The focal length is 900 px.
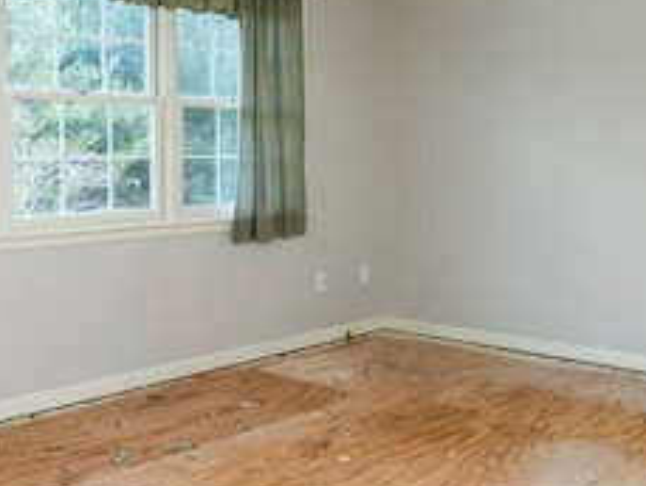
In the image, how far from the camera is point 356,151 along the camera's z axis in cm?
613

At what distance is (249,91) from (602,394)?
8.58ft

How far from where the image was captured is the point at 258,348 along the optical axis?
5.55 metres

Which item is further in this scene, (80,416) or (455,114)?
(455,114)

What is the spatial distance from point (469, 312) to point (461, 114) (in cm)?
132

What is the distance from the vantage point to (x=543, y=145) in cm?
553

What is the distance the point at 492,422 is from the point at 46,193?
8.05ft

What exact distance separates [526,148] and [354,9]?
1499 millimetres

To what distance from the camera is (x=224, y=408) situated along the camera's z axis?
14.9ft

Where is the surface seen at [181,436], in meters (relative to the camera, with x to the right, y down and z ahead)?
(-0.63, 0.87, 4.10)

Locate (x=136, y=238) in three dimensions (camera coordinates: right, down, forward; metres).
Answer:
(-0.99, -0.02, 4.90)

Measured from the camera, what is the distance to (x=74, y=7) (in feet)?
15.1

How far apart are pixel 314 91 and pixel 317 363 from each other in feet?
5.68

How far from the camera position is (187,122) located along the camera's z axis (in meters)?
5.16

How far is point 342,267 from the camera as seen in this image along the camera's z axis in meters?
6.09

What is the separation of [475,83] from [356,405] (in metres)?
2.40

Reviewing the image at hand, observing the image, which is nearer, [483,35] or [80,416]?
[80,416]

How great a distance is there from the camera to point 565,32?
5367mm

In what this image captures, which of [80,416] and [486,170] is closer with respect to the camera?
[80,416]

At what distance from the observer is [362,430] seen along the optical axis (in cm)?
415

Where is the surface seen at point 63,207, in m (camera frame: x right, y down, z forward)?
(-1.30, -0.18, 4.64)
